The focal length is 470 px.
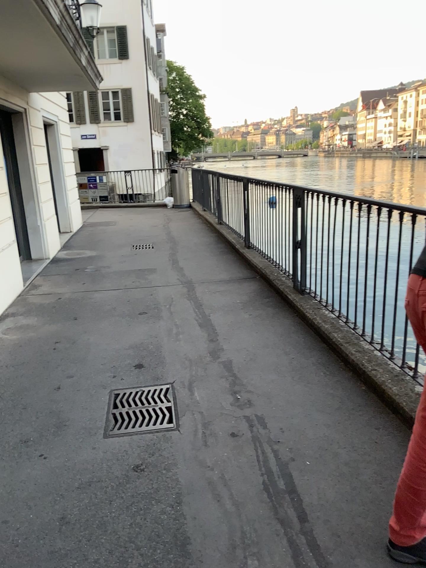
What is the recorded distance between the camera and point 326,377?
3143 millimetres

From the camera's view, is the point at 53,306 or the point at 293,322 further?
the point at 53,306

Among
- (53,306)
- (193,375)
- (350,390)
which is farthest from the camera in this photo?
(53,306)

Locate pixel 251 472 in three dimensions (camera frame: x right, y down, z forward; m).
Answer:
(0.17, 0.90, 2.23)

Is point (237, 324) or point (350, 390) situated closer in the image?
point (350, 390)

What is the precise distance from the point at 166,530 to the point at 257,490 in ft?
1.46

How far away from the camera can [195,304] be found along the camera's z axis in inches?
185

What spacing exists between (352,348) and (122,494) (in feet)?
5.92

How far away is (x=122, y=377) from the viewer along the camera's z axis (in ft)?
10.7

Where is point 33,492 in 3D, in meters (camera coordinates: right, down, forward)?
(-0.83, 0.96, 2.17)

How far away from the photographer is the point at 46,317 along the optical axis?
14.8ft

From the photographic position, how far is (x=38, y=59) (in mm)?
4598

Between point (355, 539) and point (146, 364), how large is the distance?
198 centimetres

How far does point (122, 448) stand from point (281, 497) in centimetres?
89

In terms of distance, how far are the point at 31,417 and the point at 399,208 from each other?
2477 millimetres

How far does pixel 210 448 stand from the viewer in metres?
2.44

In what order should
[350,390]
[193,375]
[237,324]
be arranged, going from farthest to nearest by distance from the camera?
[237,324] > [193,375] > [350,390]

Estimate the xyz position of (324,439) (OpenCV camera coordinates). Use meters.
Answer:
(0.57, 0.82, 2.46)

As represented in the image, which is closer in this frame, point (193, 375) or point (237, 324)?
point (193, 375)

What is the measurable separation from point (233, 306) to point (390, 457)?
8.19 ft

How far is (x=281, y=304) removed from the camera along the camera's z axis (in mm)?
4738

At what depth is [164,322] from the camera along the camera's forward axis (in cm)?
426

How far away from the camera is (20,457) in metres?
2.42
